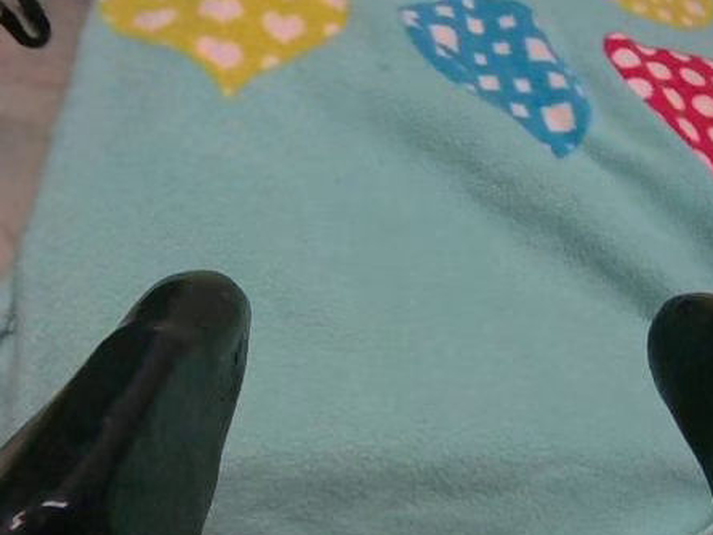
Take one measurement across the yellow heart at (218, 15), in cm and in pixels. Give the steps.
Actual span ≈ 12.1 cm
Edge pixels: (109, 24), (347, 5)
Span in the image = √((347 - 109)² + (24 - 5)²) = 239 px
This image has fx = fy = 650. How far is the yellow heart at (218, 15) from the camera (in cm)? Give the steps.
Depth = focal length × actual span / span in the image = 650 × 12.1 / 239 = 32.9 cm
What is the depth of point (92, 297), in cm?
22.3
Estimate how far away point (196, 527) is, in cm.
8.3
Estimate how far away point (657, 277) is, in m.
0.31
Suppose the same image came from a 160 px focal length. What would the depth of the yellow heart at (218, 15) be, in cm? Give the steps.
Depth = focal length × actual span / span in the image = 160 × 12.1 / 239 = 8.1 cm
